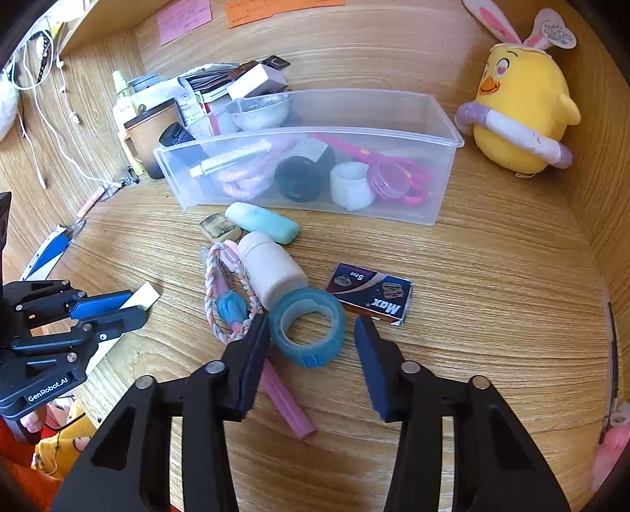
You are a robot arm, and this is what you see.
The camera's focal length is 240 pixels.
Along the camera's viewing axis, the spot at 460,292 is 131 millimeters out.
The spot at 401,150 is at a depth of 132 millimeters.
In this image, the depth of the spot at 219,64 is roughly 260 millimeters.
Taking depth into account, the spot at 497,266 and the spot at 219,64 are 424 millimeters apart.
A straight line from the spot at 460,292 to the spot at 400,393 would be 95 millimeters long.
Ranking the spot at 400,393 and the spot at 321,148 by depth, the farther comes out as the spot at 321,148.
